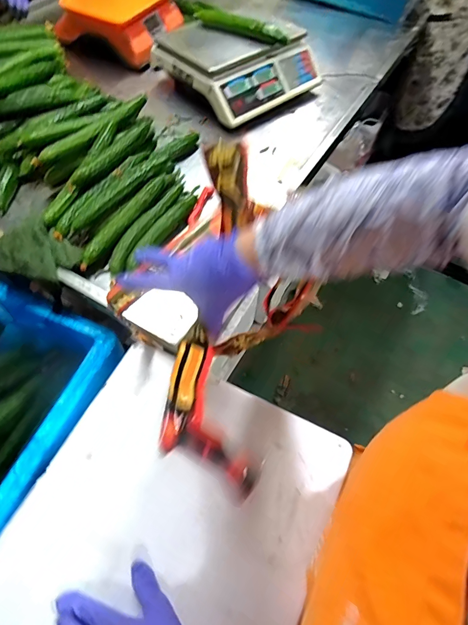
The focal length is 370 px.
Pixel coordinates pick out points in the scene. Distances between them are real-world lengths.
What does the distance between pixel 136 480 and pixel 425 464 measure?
409 millimetres

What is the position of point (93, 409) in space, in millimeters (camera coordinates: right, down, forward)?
(-213, 146, 564)

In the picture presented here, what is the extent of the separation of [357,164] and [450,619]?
159.1cm

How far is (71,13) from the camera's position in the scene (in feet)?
3.138

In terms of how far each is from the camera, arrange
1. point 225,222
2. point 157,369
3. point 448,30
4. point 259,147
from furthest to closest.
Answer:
point 448,30 → point 259,147 → point 157,369 → point 225,222

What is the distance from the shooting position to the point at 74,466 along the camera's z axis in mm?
528

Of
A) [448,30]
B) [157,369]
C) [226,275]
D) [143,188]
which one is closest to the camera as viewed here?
[226,275]

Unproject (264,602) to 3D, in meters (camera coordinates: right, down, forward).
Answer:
(0.037, 0.347, 0.446)

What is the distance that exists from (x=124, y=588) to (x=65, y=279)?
1.484 feet

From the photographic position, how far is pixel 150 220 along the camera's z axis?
689 mm

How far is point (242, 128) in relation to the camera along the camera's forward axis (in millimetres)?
889

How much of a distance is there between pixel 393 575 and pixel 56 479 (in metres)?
0.464

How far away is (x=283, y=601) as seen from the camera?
1.467ft

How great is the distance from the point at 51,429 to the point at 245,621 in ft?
1.260

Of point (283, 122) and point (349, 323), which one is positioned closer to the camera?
point (283, 122)

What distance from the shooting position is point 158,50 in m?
0.908

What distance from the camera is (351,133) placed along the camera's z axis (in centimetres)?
155.7

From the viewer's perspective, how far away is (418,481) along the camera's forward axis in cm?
22.5

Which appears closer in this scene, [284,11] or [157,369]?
[157,369]

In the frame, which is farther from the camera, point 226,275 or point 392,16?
point 392,16

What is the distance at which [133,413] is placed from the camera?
564mm

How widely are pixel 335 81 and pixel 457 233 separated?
91.9 cm

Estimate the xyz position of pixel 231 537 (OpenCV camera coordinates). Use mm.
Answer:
(-3, 293, 485)
